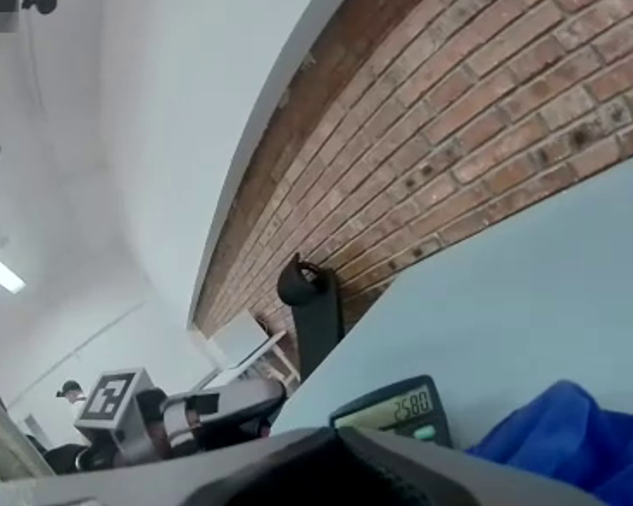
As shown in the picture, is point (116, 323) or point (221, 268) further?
point (116, 323)

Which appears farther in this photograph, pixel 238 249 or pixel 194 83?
pixel 238 249

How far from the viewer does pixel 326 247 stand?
1021 mm

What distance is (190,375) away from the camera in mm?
2847

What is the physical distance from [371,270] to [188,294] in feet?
5.787

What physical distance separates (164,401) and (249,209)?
113.6cm

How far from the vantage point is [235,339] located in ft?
5.129

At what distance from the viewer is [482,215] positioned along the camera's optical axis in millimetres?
591

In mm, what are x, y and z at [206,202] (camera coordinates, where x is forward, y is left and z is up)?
(1197, 514, 242)

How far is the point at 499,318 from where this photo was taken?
0.888 feet

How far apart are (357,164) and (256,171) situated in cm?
49.7

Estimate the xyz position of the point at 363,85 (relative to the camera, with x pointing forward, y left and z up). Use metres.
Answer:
(0.658, -0.117, 0.455)

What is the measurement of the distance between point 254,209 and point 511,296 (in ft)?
3.649

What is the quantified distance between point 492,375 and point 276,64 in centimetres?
81.9

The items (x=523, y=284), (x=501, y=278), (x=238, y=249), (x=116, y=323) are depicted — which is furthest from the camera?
(x=116, y=323)

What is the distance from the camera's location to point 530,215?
1.545 ft

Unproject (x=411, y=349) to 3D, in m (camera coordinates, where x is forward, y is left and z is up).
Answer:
(0.356, -0.142, -0.143)

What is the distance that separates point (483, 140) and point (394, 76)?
0.270 meters

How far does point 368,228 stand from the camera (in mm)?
853

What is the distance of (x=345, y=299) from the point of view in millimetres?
1082

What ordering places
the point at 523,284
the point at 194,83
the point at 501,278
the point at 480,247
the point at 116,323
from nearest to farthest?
the point at 523,284 < the point at 501,278 < the point at 480,247 < the point at 194,83 < the point at 116,323

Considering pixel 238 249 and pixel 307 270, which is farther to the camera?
pixel 238 249

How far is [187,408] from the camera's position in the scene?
0.602 feet
